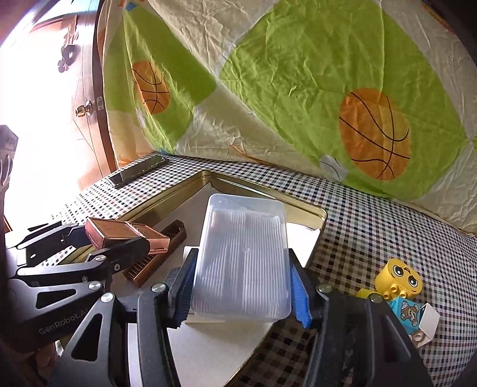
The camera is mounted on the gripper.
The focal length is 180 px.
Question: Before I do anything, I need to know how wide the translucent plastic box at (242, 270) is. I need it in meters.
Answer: About 0.051 m

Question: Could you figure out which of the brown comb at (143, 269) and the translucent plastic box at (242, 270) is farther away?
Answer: The brown comb

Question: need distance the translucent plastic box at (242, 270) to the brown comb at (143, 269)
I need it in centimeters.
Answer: About 12.7 cm

